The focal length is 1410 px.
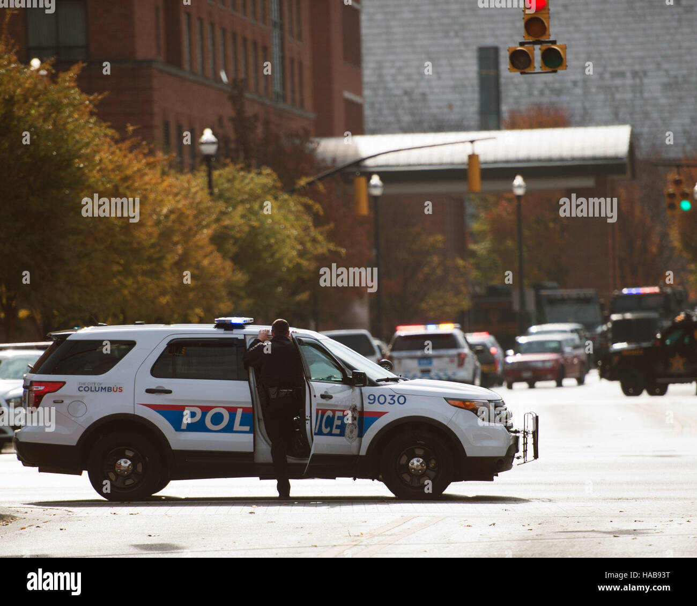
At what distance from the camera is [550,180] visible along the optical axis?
70812mm

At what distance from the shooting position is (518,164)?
2734 inches

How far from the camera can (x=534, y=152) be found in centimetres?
7000

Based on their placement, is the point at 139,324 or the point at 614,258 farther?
the point at 614,258

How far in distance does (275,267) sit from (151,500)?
27.2 meters

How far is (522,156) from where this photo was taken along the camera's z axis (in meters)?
69.9

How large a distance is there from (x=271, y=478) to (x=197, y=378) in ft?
3.91

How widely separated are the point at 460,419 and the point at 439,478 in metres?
0.60

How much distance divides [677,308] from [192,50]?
23.1 metres

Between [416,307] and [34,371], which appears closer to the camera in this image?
[34,371]

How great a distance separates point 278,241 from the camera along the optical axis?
40438 mm

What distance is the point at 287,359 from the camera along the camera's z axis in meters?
13.2

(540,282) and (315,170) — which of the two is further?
(540,282)

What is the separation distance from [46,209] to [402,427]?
50.1ft

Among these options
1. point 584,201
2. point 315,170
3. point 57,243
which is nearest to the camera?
point 57,243

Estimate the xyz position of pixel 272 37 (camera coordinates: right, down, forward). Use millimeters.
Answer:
(-3770, -13109, 69688)

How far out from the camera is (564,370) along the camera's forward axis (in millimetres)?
42844

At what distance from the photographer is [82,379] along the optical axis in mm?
13617

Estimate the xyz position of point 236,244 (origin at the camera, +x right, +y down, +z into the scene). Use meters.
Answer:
(-3.19, -1.65, 40.09)

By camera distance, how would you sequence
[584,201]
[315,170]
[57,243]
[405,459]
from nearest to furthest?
[405,459]
[57,243]
[315,170]
[584,201]

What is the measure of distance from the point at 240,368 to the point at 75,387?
1607 millimetres

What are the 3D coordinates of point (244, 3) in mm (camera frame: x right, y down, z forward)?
(-4809, -13809, 65125)

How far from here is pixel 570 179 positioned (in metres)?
70.6
